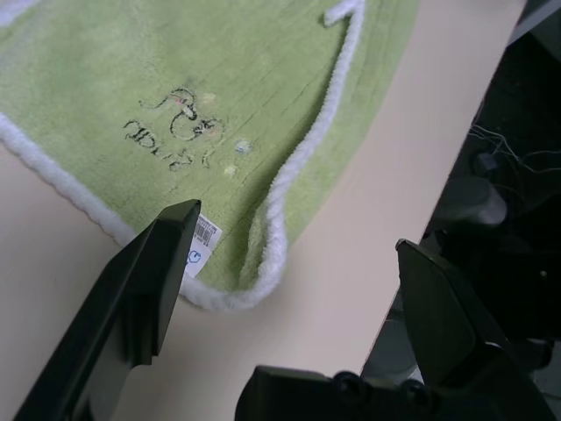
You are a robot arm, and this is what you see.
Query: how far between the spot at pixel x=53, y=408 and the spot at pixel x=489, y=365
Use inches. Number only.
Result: 3.4
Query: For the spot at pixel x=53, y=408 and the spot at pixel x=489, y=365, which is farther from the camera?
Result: spot at pixel x=489, y=365
